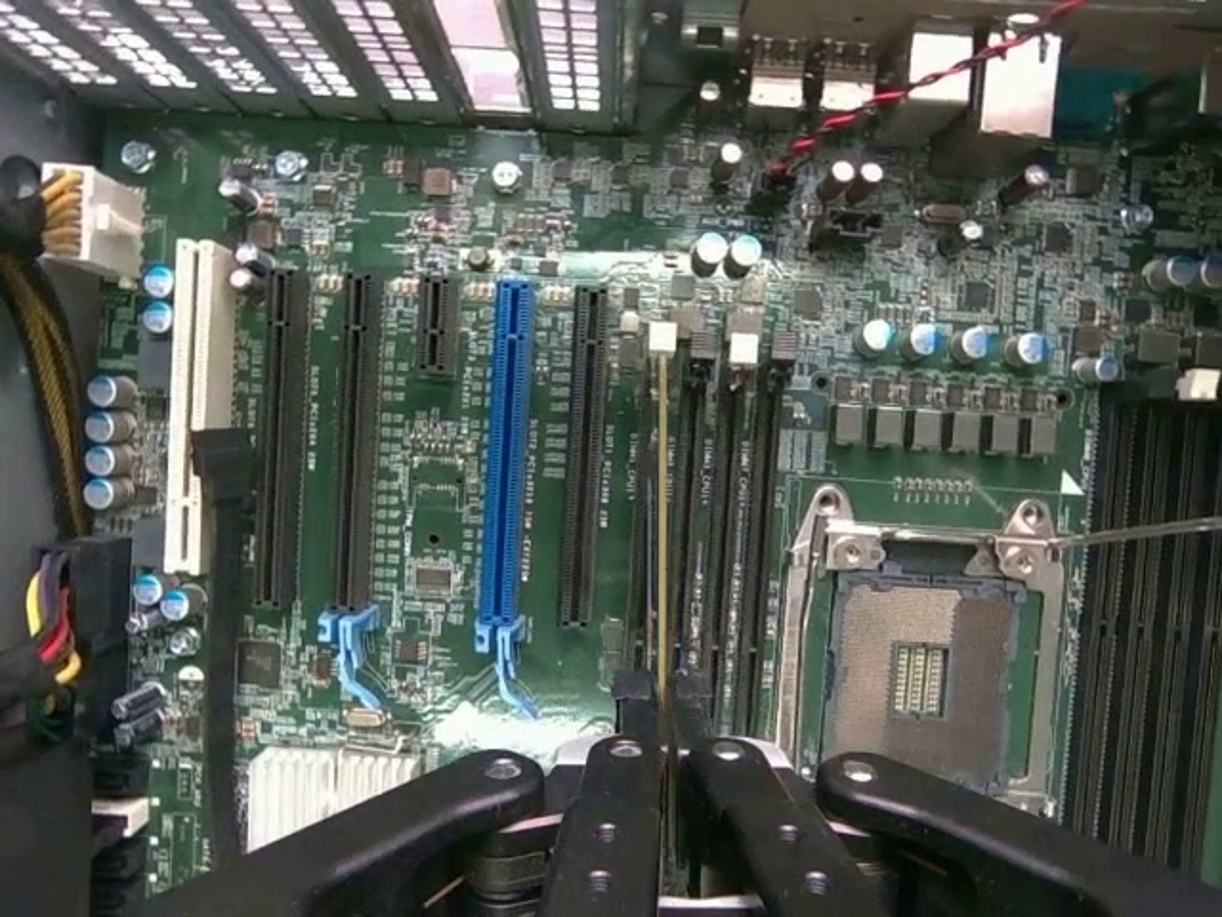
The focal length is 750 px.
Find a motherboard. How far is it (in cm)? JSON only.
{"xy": [592, 409], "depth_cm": 19.8}
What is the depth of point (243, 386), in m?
0.205
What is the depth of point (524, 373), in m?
0.197
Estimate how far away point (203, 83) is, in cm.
18.6
